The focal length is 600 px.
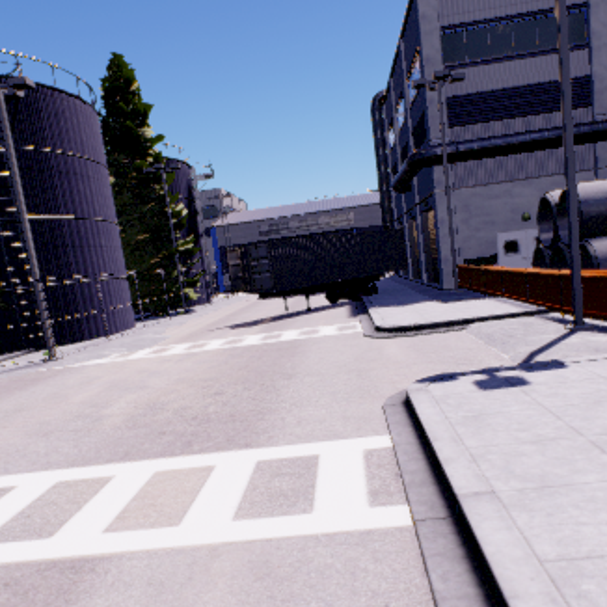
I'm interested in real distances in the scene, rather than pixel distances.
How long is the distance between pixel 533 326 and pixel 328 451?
9.58m

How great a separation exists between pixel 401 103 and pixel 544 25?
1396cm

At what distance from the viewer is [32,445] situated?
10186 millimetres

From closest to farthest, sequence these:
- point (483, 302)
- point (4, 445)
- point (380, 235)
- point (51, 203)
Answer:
point (4, 445), point (483, 302), point (51, 203), point (380, 235)

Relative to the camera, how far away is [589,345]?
12044mm

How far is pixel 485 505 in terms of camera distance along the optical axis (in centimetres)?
490

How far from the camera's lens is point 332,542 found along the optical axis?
518 cm

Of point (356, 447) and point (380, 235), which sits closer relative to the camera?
point (356, 447)

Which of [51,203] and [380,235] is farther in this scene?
[380,235]

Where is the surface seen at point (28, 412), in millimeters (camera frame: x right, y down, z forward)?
(-6250, 2522, 13354)

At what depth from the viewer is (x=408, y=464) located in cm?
672

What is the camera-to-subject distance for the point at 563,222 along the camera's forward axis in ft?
68.6

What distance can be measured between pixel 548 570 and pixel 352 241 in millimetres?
29382

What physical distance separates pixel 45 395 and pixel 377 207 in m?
66.2

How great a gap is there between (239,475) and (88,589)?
8.63ft

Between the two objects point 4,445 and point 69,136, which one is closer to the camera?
point 4,445

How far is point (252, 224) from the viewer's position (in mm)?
79188

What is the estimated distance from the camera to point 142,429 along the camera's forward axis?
10.4m

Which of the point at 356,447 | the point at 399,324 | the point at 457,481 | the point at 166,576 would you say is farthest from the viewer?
the point at 399,324

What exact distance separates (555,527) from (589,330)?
1052cm

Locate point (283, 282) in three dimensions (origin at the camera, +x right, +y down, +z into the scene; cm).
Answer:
(-94, -91, 2893)

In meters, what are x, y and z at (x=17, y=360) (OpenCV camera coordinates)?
(-11.86, 2.45, 24.58)

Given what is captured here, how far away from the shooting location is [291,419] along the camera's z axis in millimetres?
9678
